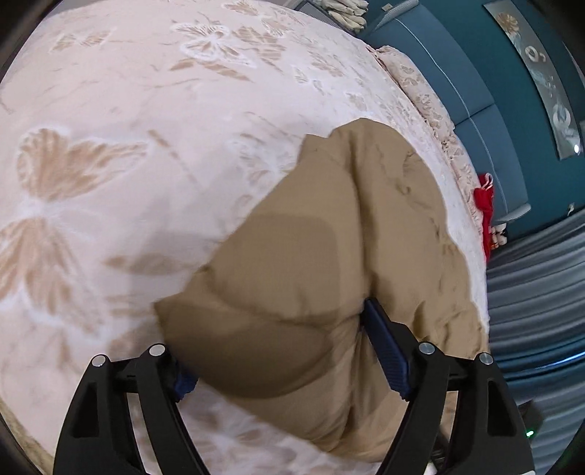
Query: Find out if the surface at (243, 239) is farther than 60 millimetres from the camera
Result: Yes
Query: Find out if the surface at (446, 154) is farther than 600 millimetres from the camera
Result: Yes
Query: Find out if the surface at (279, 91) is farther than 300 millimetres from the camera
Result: No
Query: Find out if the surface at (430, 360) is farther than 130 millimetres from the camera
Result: No
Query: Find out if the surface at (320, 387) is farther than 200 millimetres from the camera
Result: No
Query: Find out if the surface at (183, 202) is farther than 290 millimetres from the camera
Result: No
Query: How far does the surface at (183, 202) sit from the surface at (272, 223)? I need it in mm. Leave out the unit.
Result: 61
